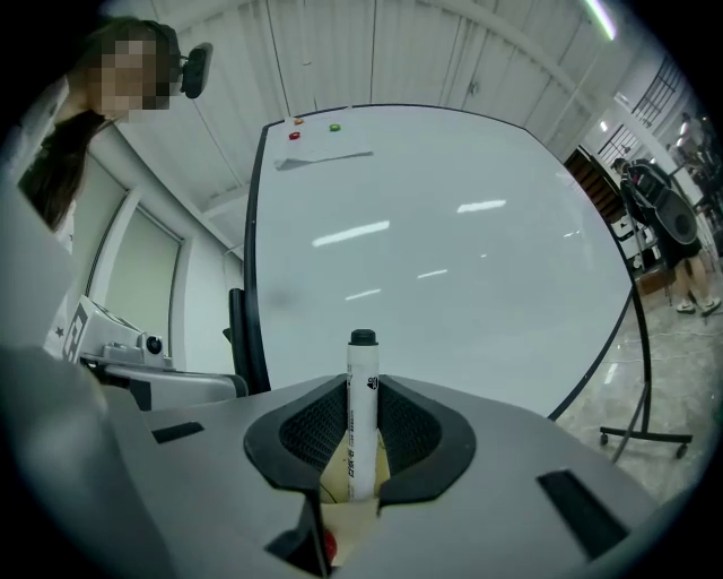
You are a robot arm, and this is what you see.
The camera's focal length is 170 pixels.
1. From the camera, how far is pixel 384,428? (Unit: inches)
3.4 in.
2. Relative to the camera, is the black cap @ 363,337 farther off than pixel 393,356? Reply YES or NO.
NO.
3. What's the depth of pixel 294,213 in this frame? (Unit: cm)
24.2 cm.
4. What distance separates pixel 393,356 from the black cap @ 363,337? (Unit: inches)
4.0 in.
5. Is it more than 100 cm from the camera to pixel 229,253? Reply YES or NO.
YES.
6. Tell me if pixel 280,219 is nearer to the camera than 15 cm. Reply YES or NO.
NO.
